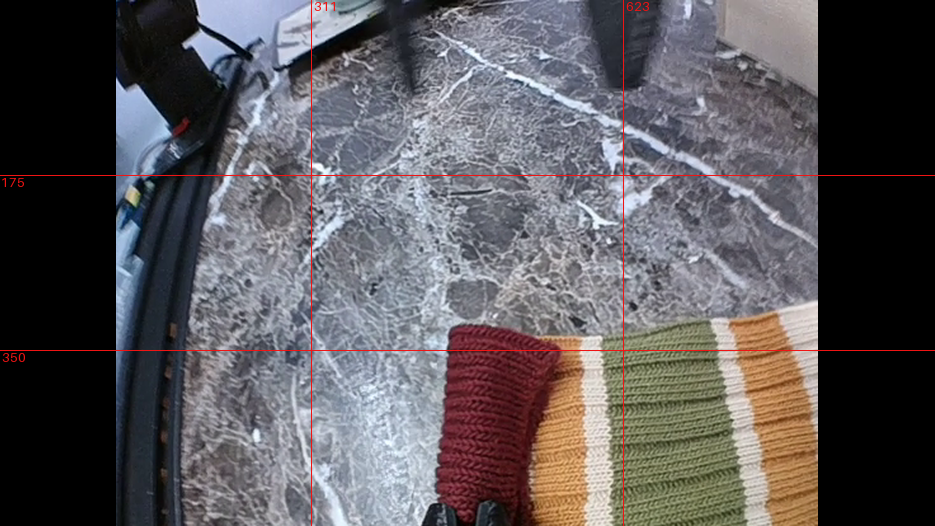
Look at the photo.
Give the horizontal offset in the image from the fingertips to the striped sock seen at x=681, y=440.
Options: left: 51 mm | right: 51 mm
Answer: right: 51 mm
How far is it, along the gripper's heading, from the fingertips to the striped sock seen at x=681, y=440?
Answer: 7 mm.
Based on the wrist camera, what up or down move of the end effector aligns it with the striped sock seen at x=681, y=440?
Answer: Up: 17 mm.
